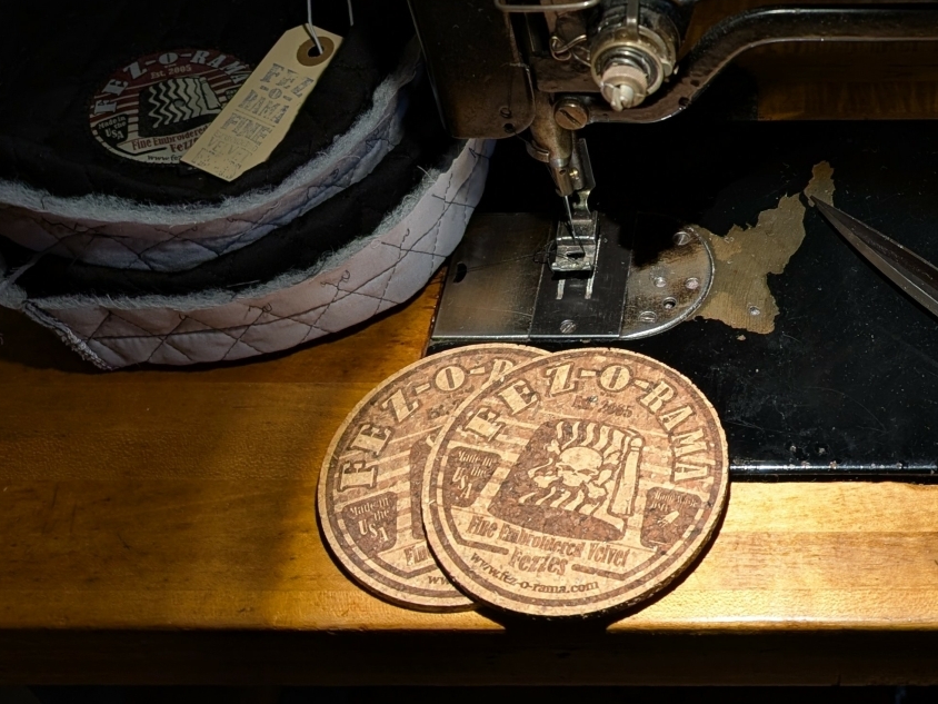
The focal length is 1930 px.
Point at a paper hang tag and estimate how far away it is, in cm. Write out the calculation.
Pixel: (263, 105)
Endpoints: (207, 170), (326, 31)
Apparent size = √((326 − 207)² + (170 − 31)²) = 183 px
Real size ≈ 6.5 cm
Distance = focal length × real size / apparent size = 1930 × 6.5 / 183 = 68.6 cm
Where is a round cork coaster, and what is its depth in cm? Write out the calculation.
Pixel: (576, 483)
Endpoints: (431, 541), (722, 428)
Apparent size = √((722 − 431)² + (541 − 428)²) = 312 px
Real size ≈ 10.3 cm
Distance = focal length × real size / apparent size = 1930 × 10.3 / 312 = 63.7 cm
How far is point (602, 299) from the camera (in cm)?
69.7
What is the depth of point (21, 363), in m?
0.692
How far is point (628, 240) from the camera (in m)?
0.712
